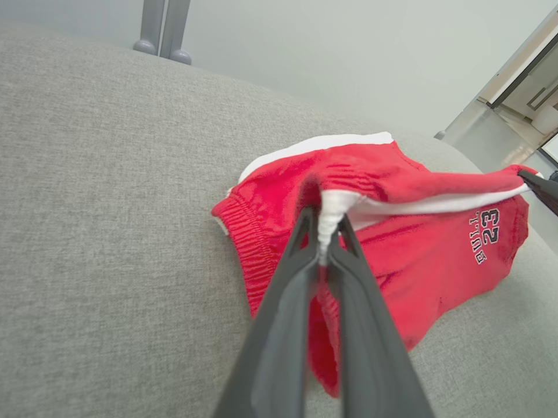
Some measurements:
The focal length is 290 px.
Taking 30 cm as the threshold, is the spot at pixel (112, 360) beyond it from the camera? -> no
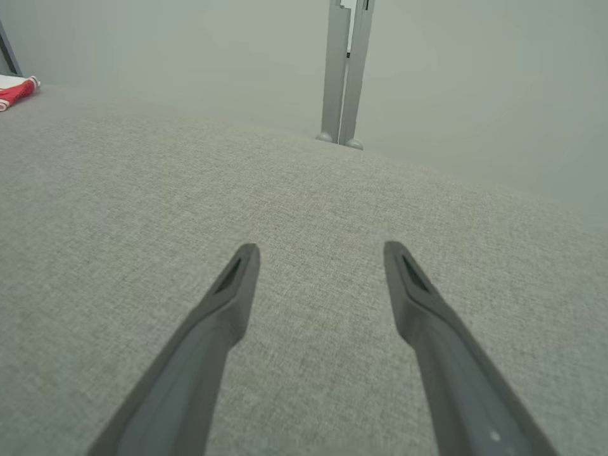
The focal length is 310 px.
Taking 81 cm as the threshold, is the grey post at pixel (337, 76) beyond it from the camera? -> no
